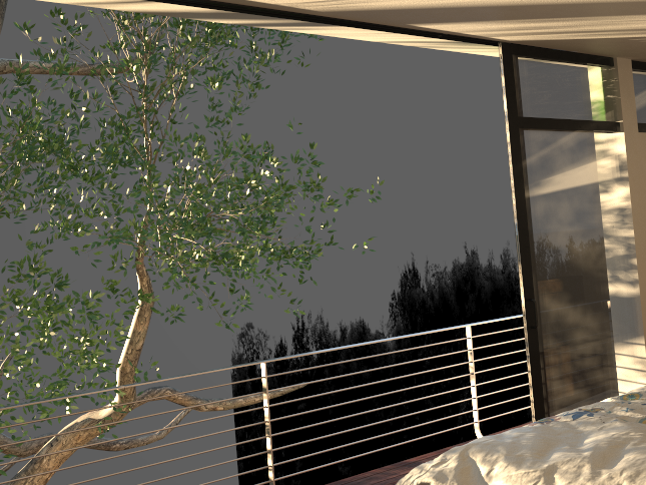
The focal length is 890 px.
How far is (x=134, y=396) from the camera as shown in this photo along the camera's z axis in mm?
10665

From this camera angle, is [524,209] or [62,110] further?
[62,110]

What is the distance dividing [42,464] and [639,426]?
29.9ft

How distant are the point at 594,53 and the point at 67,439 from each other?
8.15 meters

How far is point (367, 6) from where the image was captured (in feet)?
12.6

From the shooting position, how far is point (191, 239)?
8.18m

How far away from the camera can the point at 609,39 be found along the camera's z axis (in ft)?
15.2

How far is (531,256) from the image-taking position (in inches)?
197

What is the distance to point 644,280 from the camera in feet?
18.3

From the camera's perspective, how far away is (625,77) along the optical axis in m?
5.60

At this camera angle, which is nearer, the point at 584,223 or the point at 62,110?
the point at 584,223

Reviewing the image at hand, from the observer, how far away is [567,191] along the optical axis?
523 cm

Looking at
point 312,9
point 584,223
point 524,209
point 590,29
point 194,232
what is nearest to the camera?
point 312,9

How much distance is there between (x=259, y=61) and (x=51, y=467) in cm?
546

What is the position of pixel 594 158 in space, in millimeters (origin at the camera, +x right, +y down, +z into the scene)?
(1705, -523, 5404)

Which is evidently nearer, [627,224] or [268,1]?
[268,1]

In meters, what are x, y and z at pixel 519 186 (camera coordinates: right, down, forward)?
(1.12, -0.32, 4.97)

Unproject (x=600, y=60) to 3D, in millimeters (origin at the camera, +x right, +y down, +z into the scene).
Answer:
(1784, -1172, 5495)

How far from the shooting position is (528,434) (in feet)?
11.1

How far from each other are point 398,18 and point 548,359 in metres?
2.16

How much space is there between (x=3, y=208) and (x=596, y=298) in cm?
513

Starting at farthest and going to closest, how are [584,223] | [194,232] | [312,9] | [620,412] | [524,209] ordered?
1. [194,232]
2. [584,223]
3. [524,209]
4. [312,9]
5. [620,412]

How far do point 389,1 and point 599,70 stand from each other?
7.73 feet
